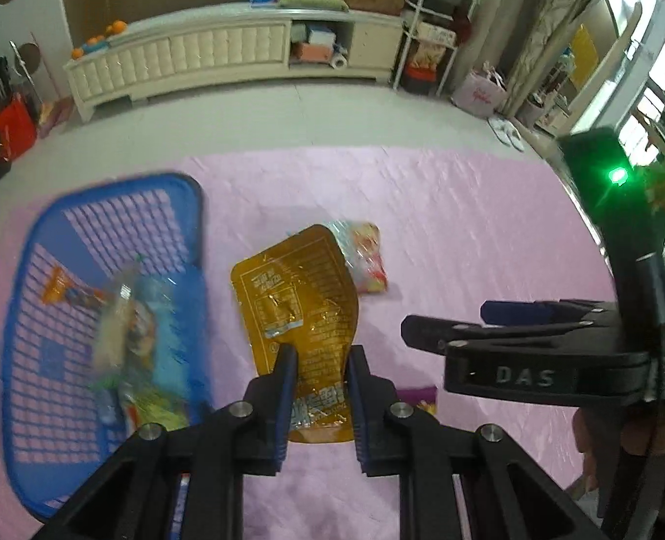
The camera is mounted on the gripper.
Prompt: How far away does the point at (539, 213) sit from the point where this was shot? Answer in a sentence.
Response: The point at (539, 213) sits 17.6in from the camera.

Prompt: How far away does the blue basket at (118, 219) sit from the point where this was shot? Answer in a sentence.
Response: The blue basket at (118, 219) sits 8.7in from the camera.

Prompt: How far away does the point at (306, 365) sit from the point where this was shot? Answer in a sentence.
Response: The point at (306, 365) sits 4.5in from the camera.

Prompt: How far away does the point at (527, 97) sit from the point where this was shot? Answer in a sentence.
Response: The point at (527, 97) sits 58.4in from the camera.

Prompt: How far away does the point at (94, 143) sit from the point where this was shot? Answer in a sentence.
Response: The point at (94, 143) sits 37.5in from the camera.

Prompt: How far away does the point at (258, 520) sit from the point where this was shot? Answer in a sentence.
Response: The point at (258, 520) sits 7.5in from the camera.

